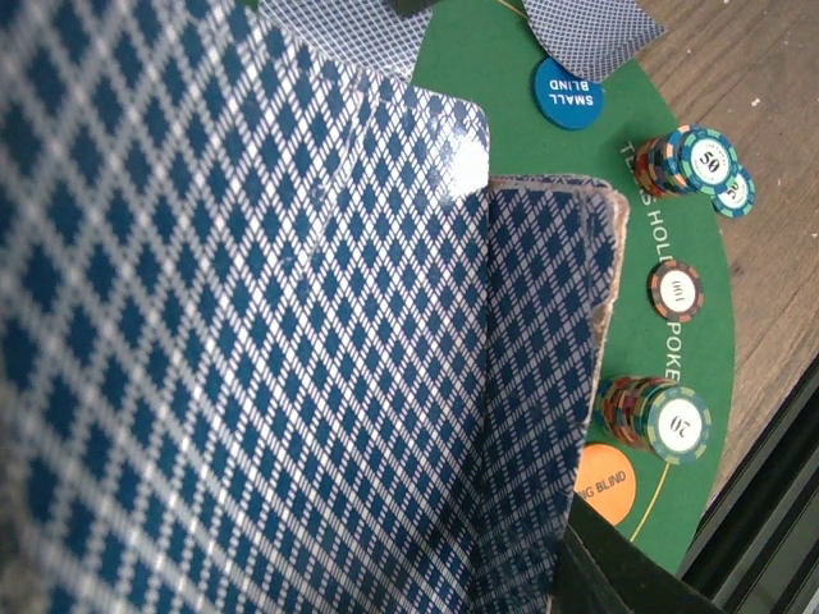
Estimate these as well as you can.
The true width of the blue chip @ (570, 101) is 47 mm.
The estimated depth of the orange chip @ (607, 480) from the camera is 291 mm.
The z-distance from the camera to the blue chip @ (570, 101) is 313 mm.
